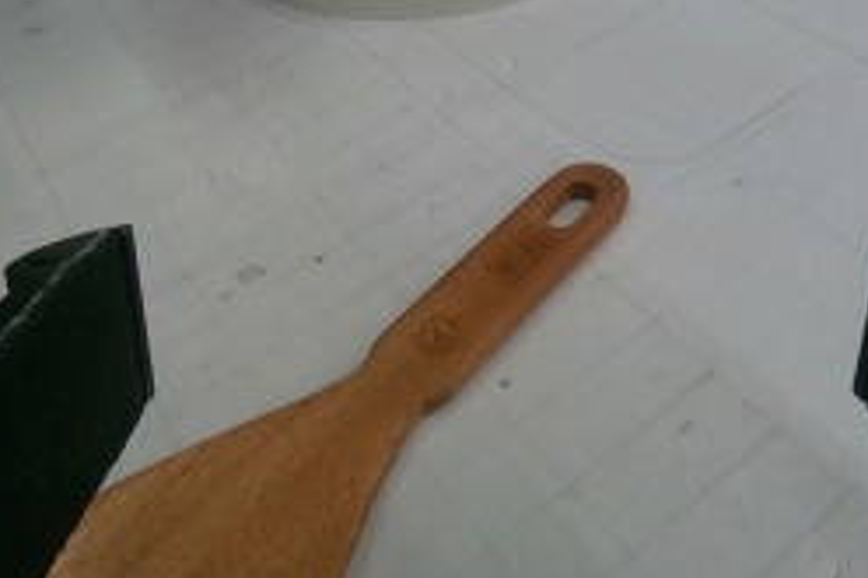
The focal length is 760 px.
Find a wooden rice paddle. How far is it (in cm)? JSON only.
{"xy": [204, 555], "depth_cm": 16.8}
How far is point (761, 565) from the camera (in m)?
0.160
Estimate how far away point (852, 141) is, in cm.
23.7
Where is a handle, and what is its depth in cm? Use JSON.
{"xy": [449, 334], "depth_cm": 19.6}
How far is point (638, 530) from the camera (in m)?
0.167
